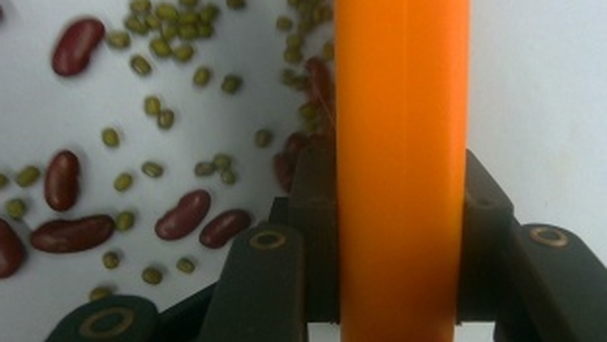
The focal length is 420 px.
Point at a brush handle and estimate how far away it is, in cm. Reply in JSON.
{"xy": [403, 93], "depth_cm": 5.8}
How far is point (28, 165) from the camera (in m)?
0.101
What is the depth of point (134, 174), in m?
0.112
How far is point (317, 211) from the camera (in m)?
0.067
